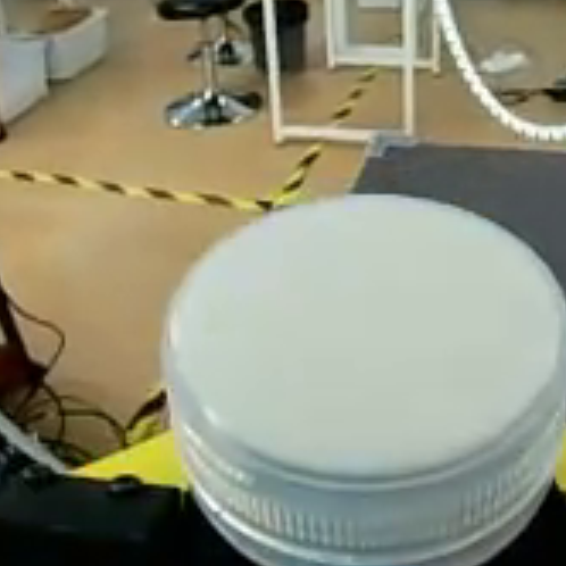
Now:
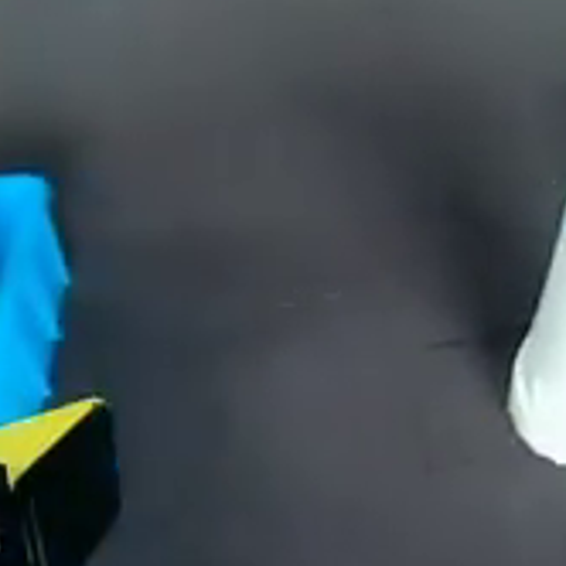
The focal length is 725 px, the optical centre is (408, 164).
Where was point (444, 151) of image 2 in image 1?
out of view
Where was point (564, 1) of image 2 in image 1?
out of view
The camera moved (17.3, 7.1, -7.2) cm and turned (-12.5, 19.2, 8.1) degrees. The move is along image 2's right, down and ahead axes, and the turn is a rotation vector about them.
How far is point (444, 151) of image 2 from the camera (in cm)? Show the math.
In image 1: out of view, so can't triangulate
Depth ≈ 46.2 cm
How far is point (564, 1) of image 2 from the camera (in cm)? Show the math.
In image 1: out of view, so can't triangulate
Depth ≈ 63.4 cm
